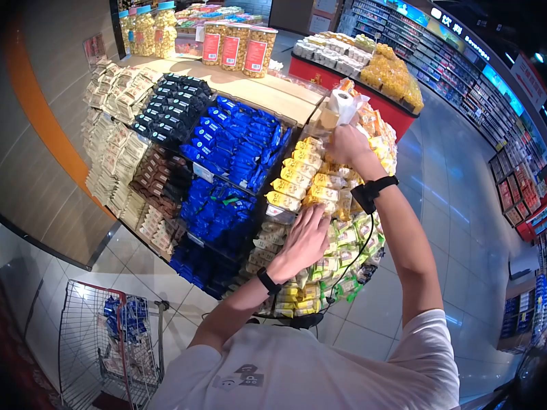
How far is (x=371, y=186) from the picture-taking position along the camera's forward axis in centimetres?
38.3

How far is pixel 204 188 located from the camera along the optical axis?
2.442ft

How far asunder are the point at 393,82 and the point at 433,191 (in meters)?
1.421

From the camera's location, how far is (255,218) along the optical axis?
28.57 inches

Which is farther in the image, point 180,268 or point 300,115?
point 180,268

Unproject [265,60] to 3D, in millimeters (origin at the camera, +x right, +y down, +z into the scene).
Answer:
(-29, -527, 636)

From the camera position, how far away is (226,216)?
738mm

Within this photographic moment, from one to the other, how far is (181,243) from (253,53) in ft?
2.747

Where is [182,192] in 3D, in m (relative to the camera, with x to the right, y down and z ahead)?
(-0.357, -0.047, 0.769)

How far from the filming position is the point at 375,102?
84.66 inches

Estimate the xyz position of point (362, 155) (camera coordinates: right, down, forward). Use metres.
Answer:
(0.184, -0.102, 0.400)

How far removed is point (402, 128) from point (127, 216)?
275.1 cm

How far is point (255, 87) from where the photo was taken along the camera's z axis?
648 mm

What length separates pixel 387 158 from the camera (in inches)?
22.97

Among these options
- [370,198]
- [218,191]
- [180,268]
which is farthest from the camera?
[180,268]

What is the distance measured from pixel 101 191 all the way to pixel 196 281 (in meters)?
0.804

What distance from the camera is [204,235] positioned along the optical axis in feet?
2.472

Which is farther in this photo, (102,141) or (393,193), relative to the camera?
(102,141)

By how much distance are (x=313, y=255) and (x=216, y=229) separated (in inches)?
16.64

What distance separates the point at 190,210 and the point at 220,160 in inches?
10.41

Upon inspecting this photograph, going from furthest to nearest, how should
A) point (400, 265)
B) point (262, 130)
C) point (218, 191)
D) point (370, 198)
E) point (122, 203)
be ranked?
point (122, 203), point (218, 191), point (262, 130), point (370, 198), point (400, 265)

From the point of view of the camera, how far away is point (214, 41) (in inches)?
24.09

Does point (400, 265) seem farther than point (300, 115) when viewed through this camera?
No
